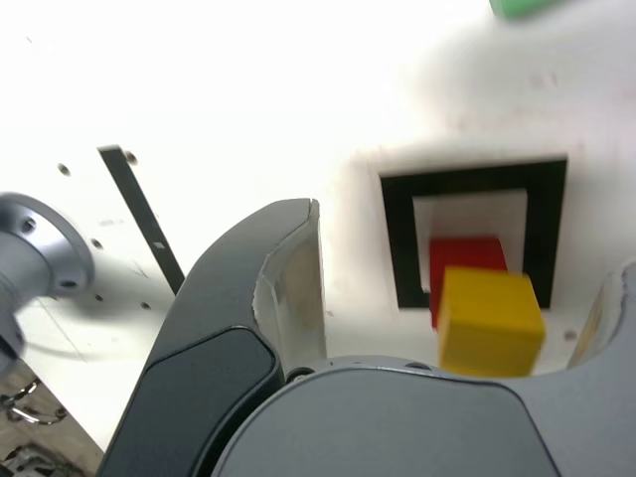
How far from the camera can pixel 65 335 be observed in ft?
1.384

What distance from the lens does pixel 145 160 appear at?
10.41 inches

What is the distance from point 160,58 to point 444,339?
0.715ft

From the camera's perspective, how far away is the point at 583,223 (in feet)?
0.705

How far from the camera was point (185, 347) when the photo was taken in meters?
0.072

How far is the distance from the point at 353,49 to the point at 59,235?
27.3 centimetres

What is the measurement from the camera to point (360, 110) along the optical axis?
21.1cm

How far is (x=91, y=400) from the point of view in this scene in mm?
497

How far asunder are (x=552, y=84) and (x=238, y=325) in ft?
0.621

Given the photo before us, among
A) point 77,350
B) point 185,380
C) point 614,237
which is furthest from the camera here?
point 77,350

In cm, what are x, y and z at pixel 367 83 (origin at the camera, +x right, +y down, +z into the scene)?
(2.7, -8.1, 20.2)

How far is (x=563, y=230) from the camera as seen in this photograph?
22.0cm

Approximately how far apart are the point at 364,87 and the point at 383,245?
0.329ft

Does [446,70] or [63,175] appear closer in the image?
[446,70]

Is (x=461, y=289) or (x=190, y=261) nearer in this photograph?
(x=461, y=289)

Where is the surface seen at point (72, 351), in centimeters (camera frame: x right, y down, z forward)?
(-27.6, 12.7, 43.7)

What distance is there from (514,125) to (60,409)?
110.57 inches

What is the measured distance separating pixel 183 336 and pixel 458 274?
6.36 inches

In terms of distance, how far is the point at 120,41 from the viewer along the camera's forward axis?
0.223 metres

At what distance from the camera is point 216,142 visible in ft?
0.799

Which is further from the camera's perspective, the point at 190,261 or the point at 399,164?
the point at 190,261

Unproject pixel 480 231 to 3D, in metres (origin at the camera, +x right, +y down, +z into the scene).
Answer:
(0.100, -0.005, 0.233)

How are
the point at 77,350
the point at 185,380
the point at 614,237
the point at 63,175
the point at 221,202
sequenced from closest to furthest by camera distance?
1. the point at 185,380
2. the point at 614,237
3. the point at 221,202
4. the point at 63,175
5. the point at 77,350
